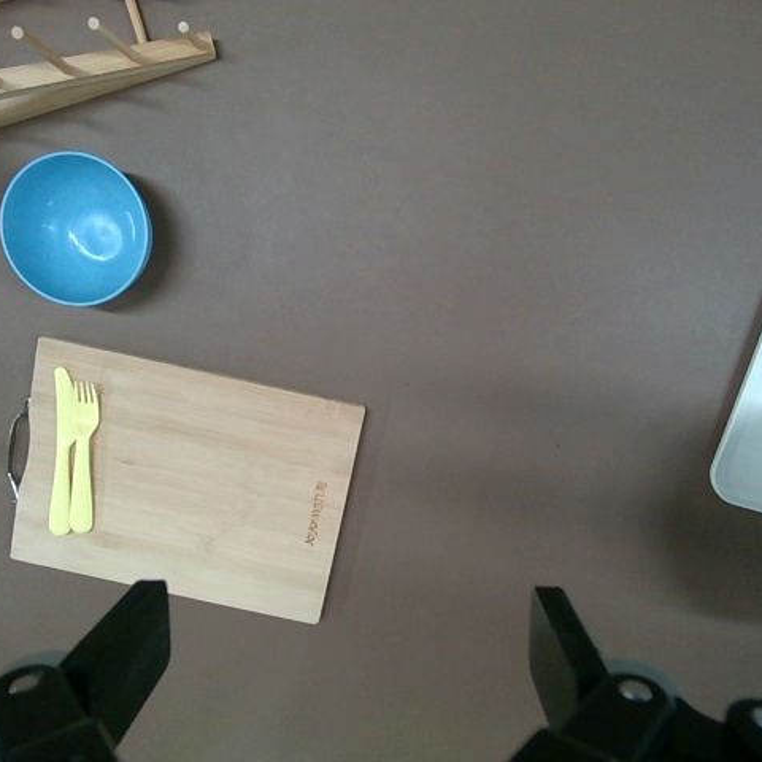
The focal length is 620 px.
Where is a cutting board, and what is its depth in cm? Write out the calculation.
Pixel: (192, 478)
Opposite edges: (27, 448), (344, 516)
Size in pixels = sqrt((344 - 27)^2 + (516 - 448)^2) = 324 px
Physical size: about 32.9 cm
Distance = focal length * physical size / size in pixels = 620 * 32.9 / 324 = 63.0 cm
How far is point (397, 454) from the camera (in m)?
0.632
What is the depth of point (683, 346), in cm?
61.6
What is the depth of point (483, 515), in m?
0.642
